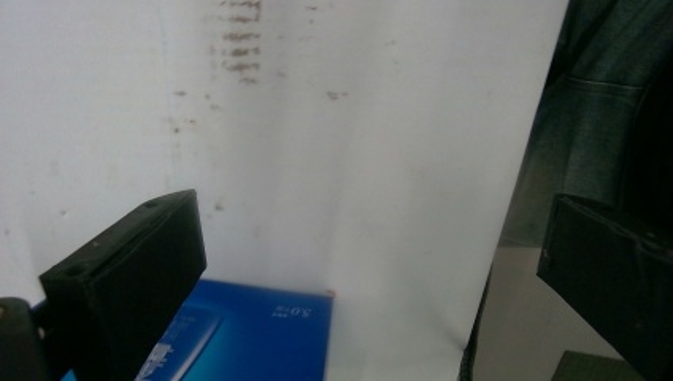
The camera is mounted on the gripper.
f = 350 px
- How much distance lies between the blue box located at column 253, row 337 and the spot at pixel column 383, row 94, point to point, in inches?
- ~8.8 in
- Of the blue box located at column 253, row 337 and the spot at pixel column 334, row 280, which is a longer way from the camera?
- The spot at pixel column 334, row 280.
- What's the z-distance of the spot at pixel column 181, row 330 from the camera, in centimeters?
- Roughly 27.8 cm from the viewpoint.
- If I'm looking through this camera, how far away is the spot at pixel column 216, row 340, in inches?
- 10.9 in.
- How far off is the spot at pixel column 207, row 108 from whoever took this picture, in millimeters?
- Somewhere near 286 mm.
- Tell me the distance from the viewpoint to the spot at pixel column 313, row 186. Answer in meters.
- Roughly 0.303 m.
